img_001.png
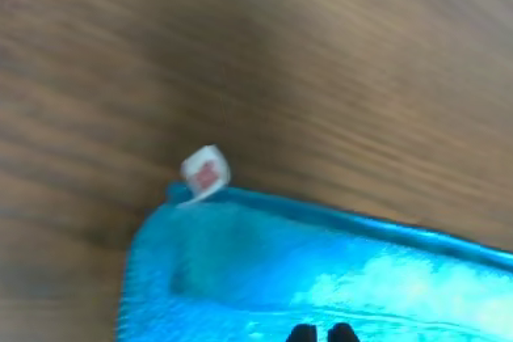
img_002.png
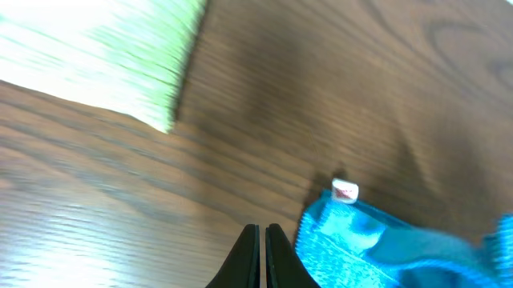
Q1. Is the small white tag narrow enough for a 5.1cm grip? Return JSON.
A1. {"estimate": true}

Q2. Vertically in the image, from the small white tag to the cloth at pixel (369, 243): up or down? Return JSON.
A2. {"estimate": "down"}

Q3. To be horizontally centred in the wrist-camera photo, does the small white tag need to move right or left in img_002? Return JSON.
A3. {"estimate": "left"}

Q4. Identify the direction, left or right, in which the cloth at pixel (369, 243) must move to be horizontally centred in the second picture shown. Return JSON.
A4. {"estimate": "left"}

